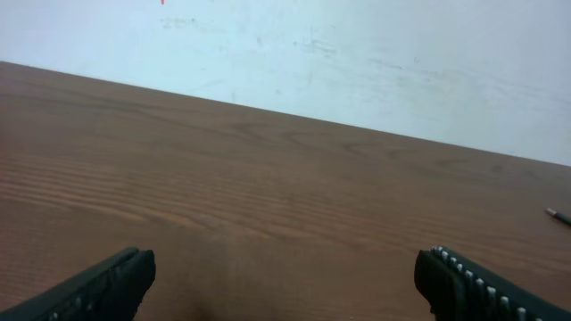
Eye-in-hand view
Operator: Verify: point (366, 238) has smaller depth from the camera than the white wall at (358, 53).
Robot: Yes
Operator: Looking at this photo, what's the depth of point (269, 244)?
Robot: 31.2 cm from the camera.
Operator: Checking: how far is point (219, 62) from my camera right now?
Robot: Depth: 55.4 cm.
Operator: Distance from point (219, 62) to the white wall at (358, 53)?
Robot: Approximately 26.4 cm.
